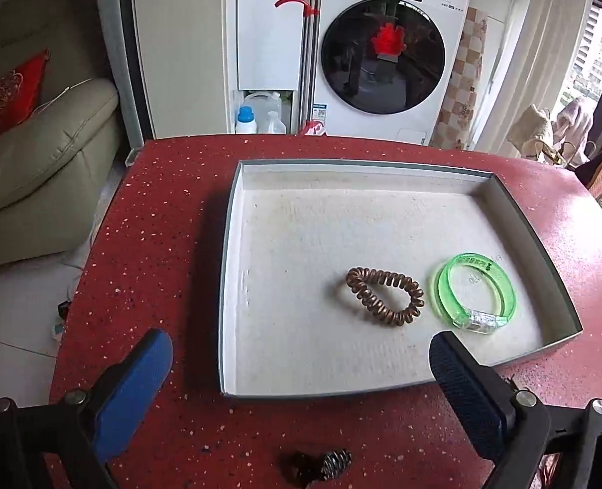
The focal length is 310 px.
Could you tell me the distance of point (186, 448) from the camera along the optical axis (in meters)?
0.152

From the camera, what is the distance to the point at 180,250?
0.836 feet

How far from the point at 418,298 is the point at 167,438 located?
199 mm

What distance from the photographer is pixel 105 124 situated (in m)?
0.745

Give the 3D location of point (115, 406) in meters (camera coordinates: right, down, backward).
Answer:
(-0.050, 0.044, -0.064)

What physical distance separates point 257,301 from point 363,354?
86 mm

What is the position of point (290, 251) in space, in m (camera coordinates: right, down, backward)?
(-0.009, 0.006, -0.255)

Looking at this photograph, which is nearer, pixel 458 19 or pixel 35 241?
pixel 35 241

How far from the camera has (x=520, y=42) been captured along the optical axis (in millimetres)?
767

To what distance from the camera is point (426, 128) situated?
1.231m

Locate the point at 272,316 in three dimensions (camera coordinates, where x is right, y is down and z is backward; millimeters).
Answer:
(-21, 52, -216)

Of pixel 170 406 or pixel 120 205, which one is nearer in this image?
pixel 170 406

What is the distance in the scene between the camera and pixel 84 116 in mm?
585

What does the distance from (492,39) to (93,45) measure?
1703 millimetres

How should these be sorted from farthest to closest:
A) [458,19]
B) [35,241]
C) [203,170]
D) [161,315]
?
1. [458,19]
2. [35,241]
3. [203,170]
4. [161,315]

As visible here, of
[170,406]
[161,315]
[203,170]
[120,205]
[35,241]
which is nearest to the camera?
[170,406]

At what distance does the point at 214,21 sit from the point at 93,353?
0.814 m

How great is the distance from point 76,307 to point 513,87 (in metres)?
1.429

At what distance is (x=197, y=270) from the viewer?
0.796 feet

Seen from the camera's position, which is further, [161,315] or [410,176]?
[410,176]

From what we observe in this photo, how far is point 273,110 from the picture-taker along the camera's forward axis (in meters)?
1.130

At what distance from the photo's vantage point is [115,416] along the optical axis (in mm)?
63

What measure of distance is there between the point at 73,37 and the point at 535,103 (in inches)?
70.15
